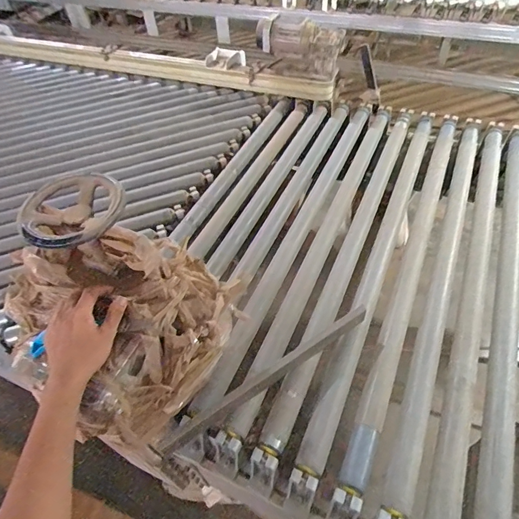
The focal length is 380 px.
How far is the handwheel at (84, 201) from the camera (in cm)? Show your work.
Edges: (17, 227), (125, 192)
Real span ~ 18.0 cm
Span in the image = sqrt((125 - 17)**2 + (227 - 192)**2) = 114 px
Distance = focal length * real span / span in the image = 380 * 18.0 / 114 = 60.0 cm
